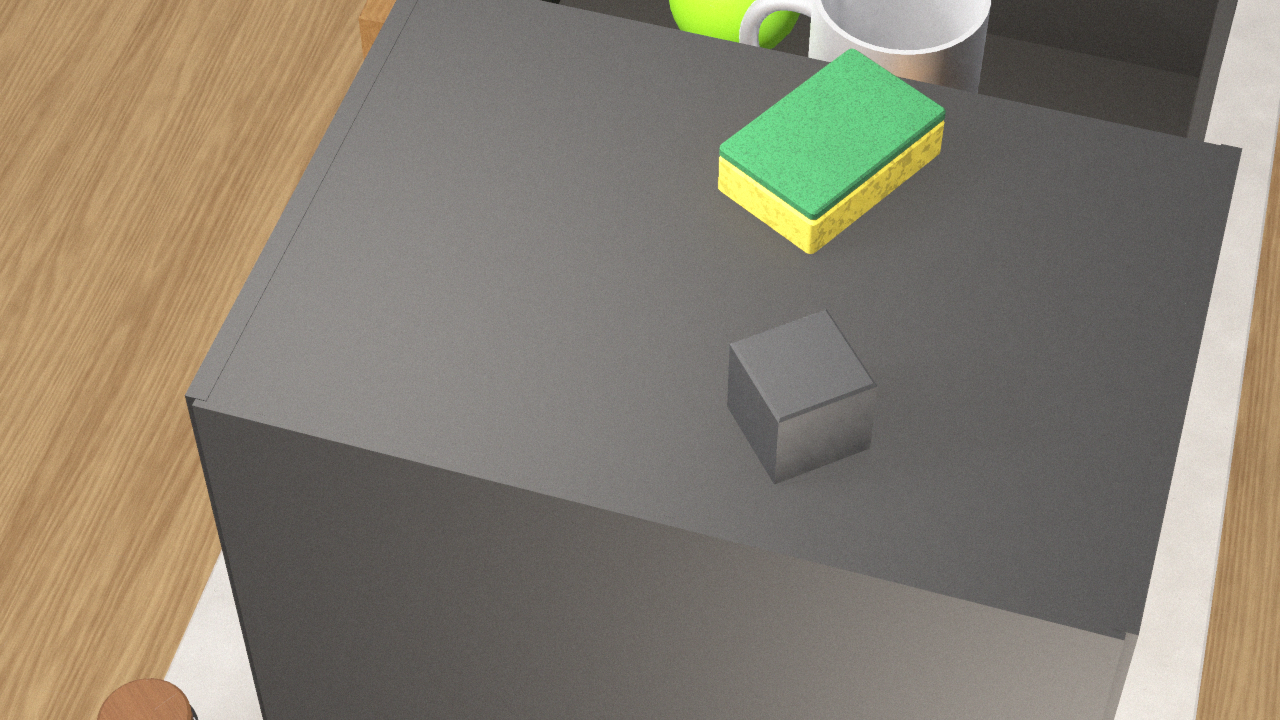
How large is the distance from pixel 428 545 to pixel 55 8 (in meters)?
2.47

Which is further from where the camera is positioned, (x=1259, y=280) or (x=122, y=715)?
(x=1259, y=280)

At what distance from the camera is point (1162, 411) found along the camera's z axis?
3.290 ft

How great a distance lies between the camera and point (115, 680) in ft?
8.78

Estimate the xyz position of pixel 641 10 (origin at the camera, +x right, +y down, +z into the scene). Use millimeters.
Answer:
(1, -192, 1349)

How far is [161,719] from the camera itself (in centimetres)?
144.7

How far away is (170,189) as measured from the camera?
10.258 ft

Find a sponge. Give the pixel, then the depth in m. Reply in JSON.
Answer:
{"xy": [830, 150], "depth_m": 1.056}

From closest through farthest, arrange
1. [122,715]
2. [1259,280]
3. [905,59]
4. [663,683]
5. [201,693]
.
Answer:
[663,683] → [905,59] → [122,715] → [201,693] → [1259,280]

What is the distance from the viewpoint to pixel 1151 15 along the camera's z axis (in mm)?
1293

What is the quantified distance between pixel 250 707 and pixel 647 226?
63.1cm

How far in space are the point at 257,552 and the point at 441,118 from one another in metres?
0.21

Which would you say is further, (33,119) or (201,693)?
(33,119)

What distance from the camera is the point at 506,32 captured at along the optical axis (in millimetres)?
1143

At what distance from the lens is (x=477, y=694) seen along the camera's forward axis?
1.12 metres

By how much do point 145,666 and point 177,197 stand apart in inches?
27.39

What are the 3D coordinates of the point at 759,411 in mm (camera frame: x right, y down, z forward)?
(47, 20, 965)

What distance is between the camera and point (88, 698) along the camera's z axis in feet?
8.73
